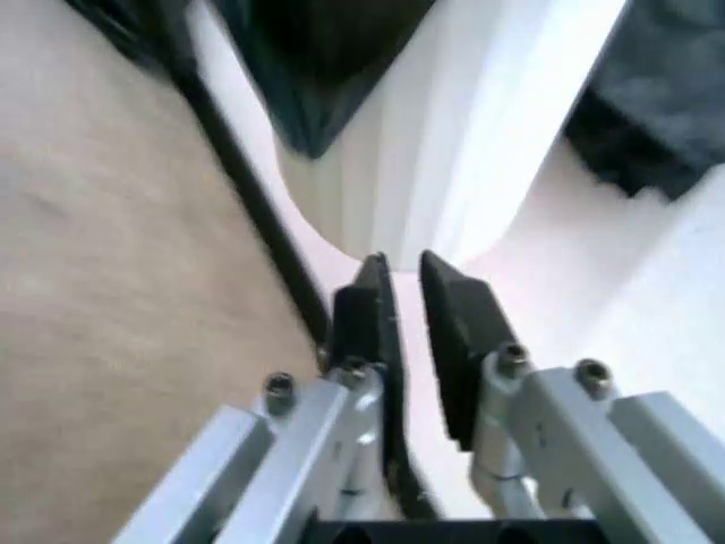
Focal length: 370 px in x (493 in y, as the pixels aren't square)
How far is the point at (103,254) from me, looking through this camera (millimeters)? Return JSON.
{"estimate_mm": 378}
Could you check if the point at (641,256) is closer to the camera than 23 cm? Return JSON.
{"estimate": false}
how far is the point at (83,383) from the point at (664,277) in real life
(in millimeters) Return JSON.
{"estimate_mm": 563}
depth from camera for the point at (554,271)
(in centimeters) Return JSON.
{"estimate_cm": 43.9}
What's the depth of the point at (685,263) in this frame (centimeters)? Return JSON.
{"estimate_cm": 38.6}
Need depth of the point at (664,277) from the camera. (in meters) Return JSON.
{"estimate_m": 0.393}
